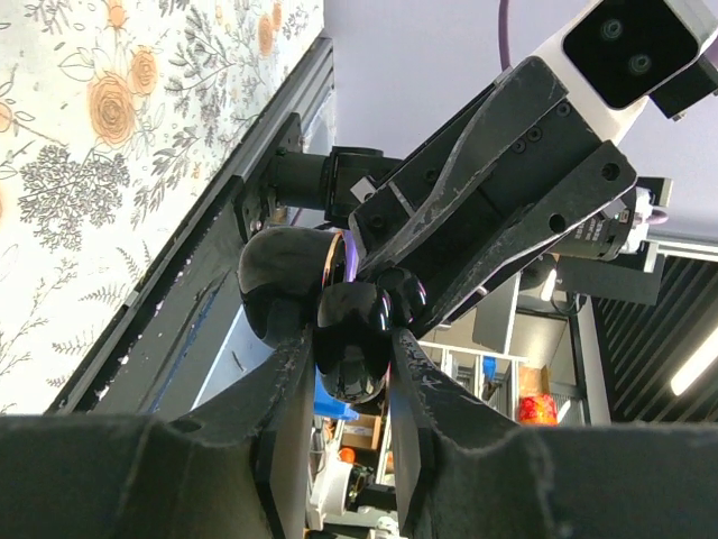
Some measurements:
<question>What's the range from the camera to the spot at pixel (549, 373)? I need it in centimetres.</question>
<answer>Roughly 461 centimetres</answer>
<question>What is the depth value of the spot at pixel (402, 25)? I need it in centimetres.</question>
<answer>Roughly 72 centimetres</answer>
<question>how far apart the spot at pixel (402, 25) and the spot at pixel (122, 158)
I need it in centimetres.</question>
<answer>Roughly 55 centimetres</answer>
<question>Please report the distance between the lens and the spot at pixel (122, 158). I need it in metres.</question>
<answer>Roughly 0.30 metres</answer>
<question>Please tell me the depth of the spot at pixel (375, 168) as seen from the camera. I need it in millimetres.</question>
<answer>Roughly 502 millimetres</answer>
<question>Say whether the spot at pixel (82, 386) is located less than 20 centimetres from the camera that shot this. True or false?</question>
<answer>False</answer>
